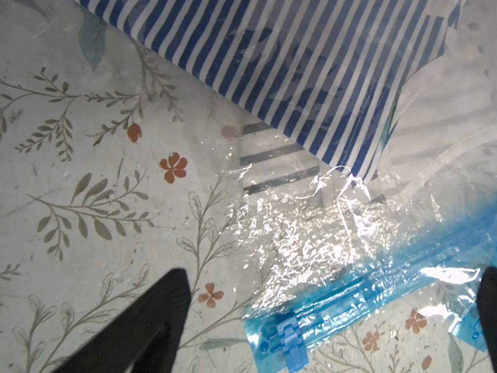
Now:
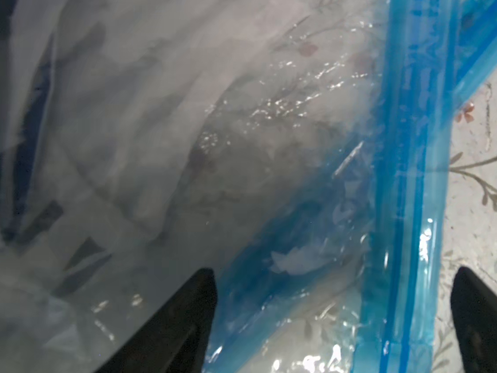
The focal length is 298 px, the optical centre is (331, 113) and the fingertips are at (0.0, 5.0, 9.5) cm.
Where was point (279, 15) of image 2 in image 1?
[490, 134]
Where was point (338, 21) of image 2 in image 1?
out of view
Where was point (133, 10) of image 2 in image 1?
[431, 97]
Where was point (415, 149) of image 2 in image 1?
out of view
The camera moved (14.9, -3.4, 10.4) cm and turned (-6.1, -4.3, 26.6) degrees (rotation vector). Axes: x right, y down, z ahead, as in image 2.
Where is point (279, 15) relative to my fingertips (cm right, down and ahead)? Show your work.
In image 1: (490, 134)
Lens distortion: small
Corrected for the turn = (490, 134) rotated by (6.1, 4.3, -26.6) degrees = (506, 21)
Shift in x = 506 - 279 = 227 px
Pixels from centre = 506 - 331 = 175 px
Depth = (focal length * move right - pixels from centre * move ahead) / shift = (298 * 14.9 - 175 * 10.4) / 227 = (4440.2 - 1820) / 227 = 2620.2 / 227 = 11.5 cm
Right of the camera: about -2.0 cm
Down from the camera: about -3.6 cm
From the fingertips = (right, down, depth) - fingertips = (-2.0, -3.6, 11.5) - (0.0, 5.0, 9.5) = (-2.0, -8.6, 2.0) cm
Would the fingertips close on that exact spot? no
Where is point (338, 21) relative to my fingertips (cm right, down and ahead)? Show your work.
In image 1: out of view, so can't triangulate
Estimated depth: about 12.8 cm
Right of the camera: about 0.3 cm
Down from the camera: about -3.7 cm
From the fingertips = (right, down, depth) - fingertips = (0.3, -3.7, 12.8) - (0.0, 5.0, 9.5) = (0.3, -8.7, 3.3) cm
Would the fingertips close on that exact spot? no
